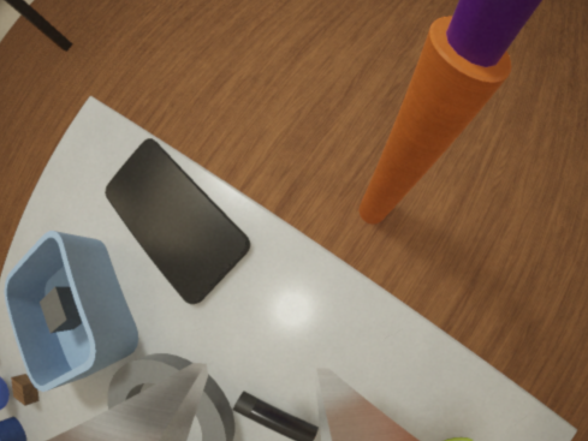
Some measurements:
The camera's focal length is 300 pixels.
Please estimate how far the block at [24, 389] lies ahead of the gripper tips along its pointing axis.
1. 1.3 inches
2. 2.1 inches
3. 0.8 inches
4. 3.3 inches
4. 3.3 inches
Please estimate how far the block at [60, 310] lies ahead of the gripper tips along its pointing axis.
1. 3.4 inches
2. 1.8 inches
1. 3.4 inches
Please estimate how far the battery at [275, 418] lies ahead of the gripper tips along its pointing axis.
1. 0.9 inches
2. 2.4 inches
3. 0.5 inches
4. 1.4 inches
2. 2.4 inches
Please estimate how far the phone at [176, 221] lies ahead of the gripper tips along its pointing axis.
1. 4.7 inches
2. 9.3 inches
1. 4.7 inches
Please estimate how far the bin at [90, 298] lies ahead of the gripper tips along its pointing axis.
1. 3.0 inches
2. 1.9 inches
1. 3.0 inches
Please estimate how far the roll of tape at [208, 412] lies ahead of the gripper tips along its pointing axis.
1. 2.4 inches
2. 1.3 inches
1. 2.4 inches
